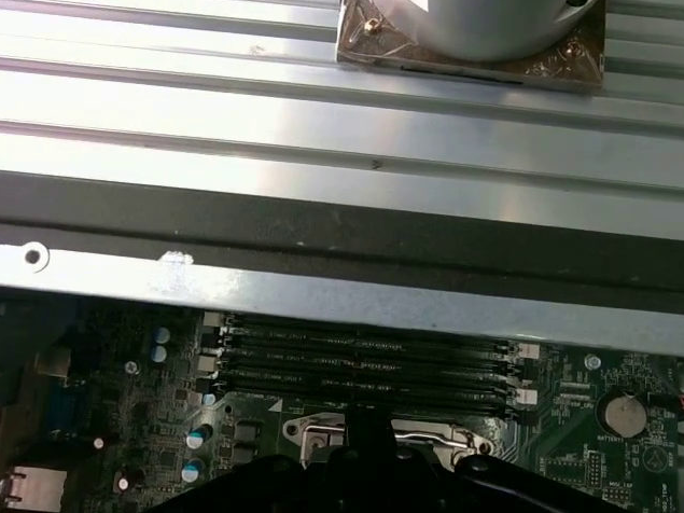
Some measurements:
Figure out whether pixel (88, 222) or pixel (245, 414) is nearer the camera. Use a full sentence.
Looking at pixel (245, 414) and pixel (88, 222), what sits nearer the lens is pixel (88, 222).
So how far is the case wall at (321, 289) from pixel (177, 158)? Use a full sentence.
The straight-line distance between the case wall at (321, 289) and pixel (177, 158) is 0.211 meters.
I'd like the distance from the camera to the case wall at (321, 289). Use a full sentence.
From the lens, the case wall at (321, 289) is about 0.067 meters away.
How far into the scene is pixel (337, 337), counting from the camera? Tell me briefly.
Along the camera's viewing axis, pixel (337, 337) is 0.211 meters out.
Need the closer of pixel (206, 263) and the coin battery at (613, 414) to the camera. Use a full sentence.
Comparing how far pixel (206, 263) and the coin battery at (613, 414) are from the camera, the nearer is pixel (206, 263).
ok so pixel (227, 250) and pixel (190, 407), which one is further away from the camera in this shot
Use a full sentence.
Between pixel (227, 250) and pixel (190, 407), the greater distance from the camera belongs to pixel (190, 407).
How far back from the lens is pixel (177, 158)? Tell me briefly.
The camera is separated from pixel (177, 158) by 0.247 meters.
